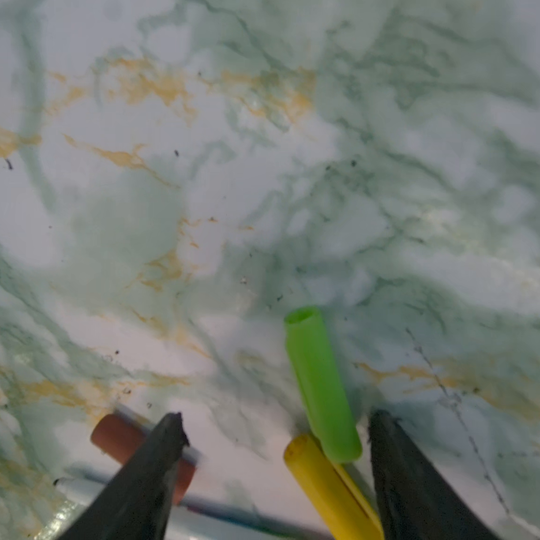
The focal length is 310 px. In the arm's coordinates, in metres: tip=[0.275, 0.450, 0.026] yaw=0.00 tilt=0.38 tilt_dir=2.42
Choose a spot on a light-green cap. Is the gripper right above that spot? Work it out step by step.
Light-green cap: at (319, 386)
Spot straight below the gripper: (282, 405)
Offset right in the image ≈ 0.013 m
Offset up in the image ≈ 0.015 m
Image right, in the arm's axes = (cos(yaw), sin(yaw)) = (cos(0.00), sin(0.00)) = (1.000, 0.000)
Image up, in the arm's axes = (-sin(yaw), cos(yaw)) = (0.000, 1.000)
Move = offset right × image right + offset up × image up = 0.013 × (1.000, 0.000) + 0.015 × (0.000, 1.000) = (0.013, 0.015) m
New position = tip + move = (0.275, 0.450) + (0.013, 0.015) = (0.288, 0.465) m
Distance to move = √(0.013² + 0.015²) = 0.01985 m
Lined up (within 0.02 m)? 0.01985 < 0.02, so yes
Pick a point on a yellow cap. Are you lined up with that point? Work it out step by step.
Yellow cap: at (327, 489)
Spot straight below the gripper: (282, 405)
Offset right in the image ≈ 0.016 m
Offset up in the image ≈ -0.018 m
Image right, in the arm's axes = (cos(yaw), sin(yaw)) = (cos(0.00), sin(0.00)) = (1.000, 0.000)
Image up, in the arm's axes = (-sin(yaw), cos(yaw)) = (0.000, 1.000)
Move = offset right × image right + offset up × image up = 0.016 × (1.000, 0.000) + (-0.018) × (0.000, 1.000) = (0.016, -0.018) m
New position = tip + move = (0.275, 0.450) + (0.016, -0.018) = (0.291, 0.432) m
Distance to move = √(0.016² + (-0.018)²) = 0.024 m
Lined up (within 0.02 m)? 0.024 ≥ 0.02, so no
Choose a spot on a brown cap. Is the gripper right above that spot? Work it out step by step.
Brown cap: at (120, 440)
Spot straight below the gripper: (282, 405)
Offset right in the image ≈ -0.063 m
Offset up in the image ≈ -0.023 m
Image right, in the arm's axes = (cos(yaw), sin(yaw)) = (cos(0.00), sin(0.00)) = (1.000, 0.000)
Image up, in the arm's axes = (-sin(yaw), cos(yaw)) = (0.000, 1.000)
Move = offset right × image right + offset up × image up = -0.063 × (1.000, 0.000) + (-0.023) × (0.000, 1.000) = (-0.063, -0.023) m
New position = tip + move = (0.275, 0.450) + (-0.063, -0.023) = (0.212, 0.427) m
Distance to move = √((-0.063)² + (-0.023)²) = 0.067 m
Lined up (within 0.02 m)? 0.067 ≥ 0.02, so no
